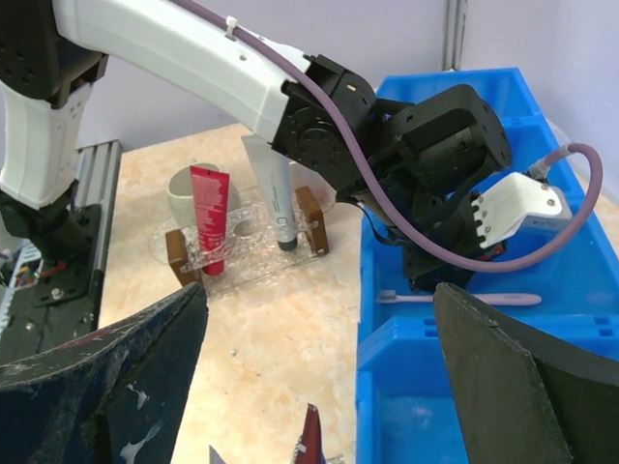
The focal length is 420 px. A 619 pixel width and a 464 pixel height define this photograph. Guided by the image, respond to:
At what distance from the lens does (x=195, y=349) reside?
0.454 feet

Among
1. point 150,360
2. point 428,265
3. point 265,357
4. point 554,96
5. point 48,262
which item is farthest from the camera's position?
point 554,96

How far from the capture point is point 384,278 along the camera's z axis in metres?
0.510

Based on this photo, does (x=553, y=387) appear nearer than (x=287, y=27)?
Yes

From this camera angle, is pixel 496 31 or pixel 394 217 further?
pixel 496 31

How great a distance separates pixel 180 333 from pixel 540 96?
2.490 ft

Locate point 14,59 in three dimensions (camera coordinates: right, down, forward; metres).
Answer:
(-0.231, -0.136, 0.340)

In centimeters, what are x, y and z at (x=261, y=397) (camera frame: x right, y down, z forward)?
(-4.9, 17.3, 43.8)

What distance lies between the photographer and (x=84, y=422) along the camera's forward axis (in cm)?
7.6

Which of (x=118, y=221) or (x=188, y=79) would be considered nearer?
(x=188, y=79)

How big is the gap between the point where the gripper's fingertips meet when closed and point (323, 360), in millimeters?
330

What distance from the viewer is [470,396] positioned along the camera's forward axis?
0.366 ft

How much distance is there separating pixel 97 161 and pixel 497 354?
34.19 inches

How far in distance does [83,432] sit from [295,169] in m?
0.507

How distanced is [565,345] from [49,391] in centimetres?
9.8

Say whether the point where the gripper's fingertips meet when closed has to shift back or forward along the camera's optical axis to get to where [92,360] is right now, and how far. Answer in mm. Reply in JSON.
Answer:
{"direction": "back", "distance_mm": 66}

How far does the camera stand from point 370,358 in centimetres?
36.6

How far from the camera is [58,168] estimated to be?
0.478 meters

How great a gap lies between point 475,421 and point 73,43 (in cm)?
36.6

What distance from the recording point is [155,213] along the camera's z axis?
0.685 m

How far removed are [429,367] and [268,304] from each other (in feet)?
0.739

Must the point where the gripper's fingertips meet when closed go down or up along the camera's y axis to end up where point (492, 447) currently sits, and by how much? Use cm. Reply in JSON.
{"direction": "down", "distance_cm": 3.0}

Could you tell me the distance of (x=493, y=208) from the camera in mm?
356

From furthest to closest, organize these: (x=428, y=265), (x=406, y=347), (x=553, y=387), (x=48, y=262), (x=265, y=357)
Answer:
(x=48, y=262) → (x=265, y=357) → (x=428, y=265) → (x=406, y=347) → (x=553, y=387)

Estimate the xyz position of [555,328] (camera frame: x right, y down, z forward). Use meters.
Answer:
(0.196, 0.076, 0.319)

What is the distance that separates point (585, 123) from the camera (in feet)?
1.994

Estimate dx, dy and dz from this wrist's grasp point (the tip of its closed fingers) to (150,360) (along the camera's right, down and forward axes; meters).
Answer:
(-0.043, 0.010, -0.046)
